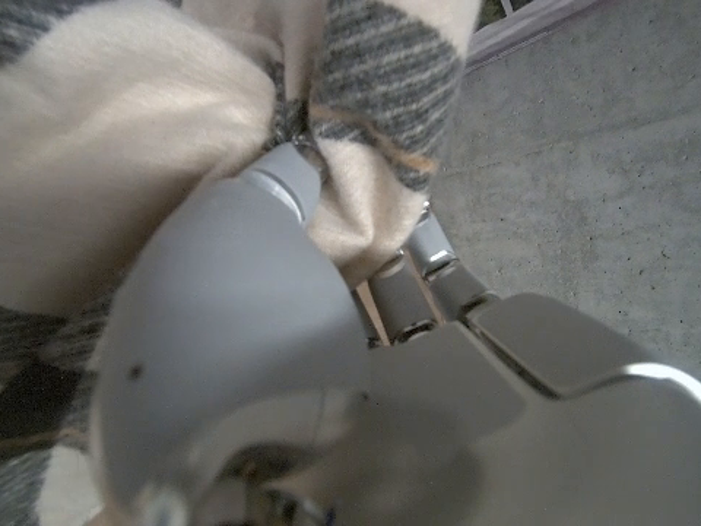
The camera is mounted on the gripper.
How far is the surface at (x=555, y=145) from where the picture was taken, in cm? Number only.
73
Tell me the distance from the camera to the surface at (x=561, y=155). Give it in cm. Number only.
72
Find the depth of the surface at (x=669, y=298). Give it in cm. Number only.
64
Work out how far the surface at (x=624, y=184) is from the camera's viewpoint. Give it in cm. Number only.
67
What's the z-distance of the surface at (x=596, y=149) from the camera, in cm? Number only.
69
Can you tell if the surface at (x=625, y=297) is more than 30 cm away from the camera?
Yes
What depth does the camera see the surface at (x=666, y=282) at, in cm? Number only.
64
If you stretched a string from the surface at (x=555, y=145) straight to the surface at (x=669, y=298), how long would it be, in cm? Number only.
34
